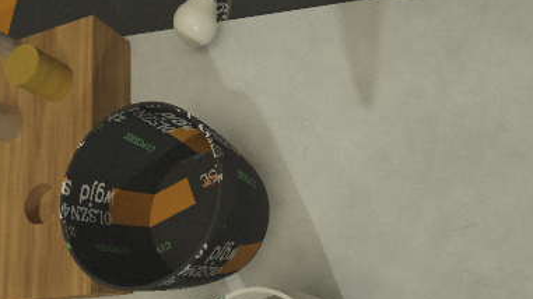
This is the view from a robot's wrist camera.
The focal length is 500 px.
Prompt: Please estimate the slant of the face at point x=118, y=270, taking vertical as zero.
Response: about 2 deg

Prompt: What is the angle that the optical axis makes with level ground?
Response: about 63 deg

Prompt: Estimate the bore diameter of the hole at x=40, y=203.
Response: about 2.3 centimeters

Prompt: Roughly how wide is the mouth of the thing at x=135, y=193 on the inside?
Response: about 8.1 centimeters

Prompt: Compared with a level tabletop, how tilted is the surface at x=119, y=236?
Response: about 85 deg

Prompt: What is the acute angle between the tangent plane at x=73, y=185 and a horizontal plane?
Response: about 89 deg

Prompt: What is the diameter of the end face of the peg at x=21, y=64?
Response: about 2.3 centimeters

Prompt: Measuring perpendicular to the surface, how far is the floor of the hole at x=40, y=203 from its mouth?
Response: about 1.0 centimeters

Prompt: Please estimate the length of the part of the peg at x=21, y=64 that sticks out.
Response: about 2.5 centimeters

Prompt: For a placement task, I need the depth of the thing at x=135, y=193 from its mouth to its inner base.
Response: about 6.2 centimeters

